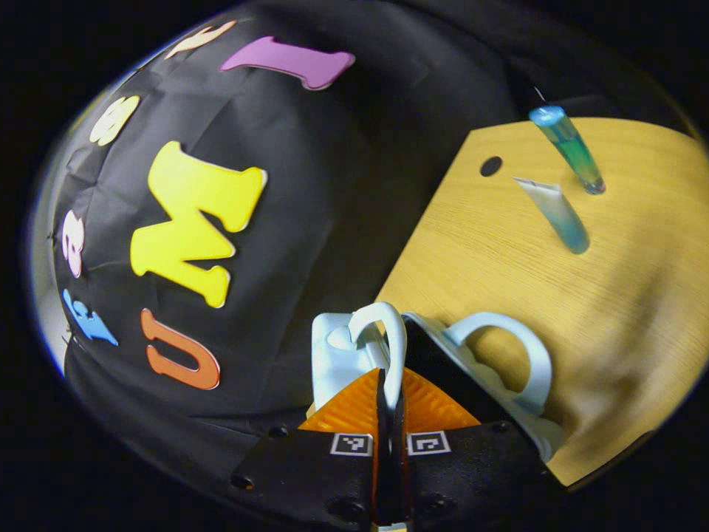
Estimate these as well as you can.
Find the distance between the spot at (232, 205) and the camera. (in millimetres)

396 millimetres

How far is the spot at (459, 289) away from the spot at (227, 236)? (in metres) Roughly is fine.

0.44 metres

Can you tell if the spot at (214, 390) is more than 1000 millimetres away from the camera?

no

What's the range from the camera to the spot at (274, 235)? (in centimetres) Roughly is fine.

43 centimetres

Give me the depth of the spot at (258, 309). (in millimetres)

483 millimetres

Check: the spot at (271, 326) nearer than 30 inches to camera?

yes

